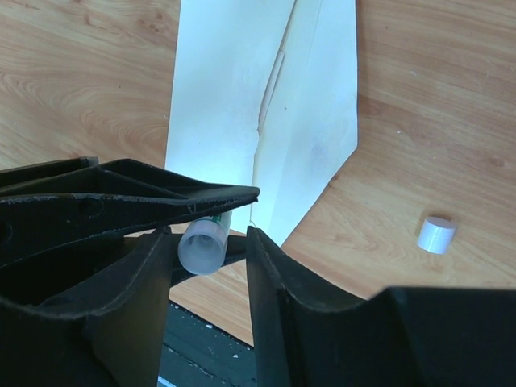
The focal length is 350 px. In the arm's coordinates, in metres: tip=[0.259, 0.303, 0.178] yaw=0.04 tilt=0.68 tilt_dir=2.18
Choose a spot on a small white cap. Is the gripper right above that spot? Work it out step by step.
Small white cap: at (439, 229)
Going straight down, the gripper lands at: (281, 155)
Offset right in the image ≈ 0.119 m
Offset up in the image ≈ -0.041 m
Image right, in the arm's axes = (cos(yaw), sin(yaw)) = (cos(0.04), sin(0.04)) = (0.999, 0.040)
Image up, in the arm's axes = (-sin(yaw), cos(yaw)) = (-0.040, 0.999)
Move = offset right × image right + offset up × image up = 0.119 × (0.999, 0.040) + (-0.041) × (-0.040, 0.999) = (0.121, -0.036) m
Target = tip + move = (0.259, 0.303) + (0.121, -0.036) = (0.380, 0.267) m
Length of the move = √(0.121² + (-0.036)²) = 0.126 m
Lined up (within 0.02 m)? 0.126 ≥ 0.02, so no
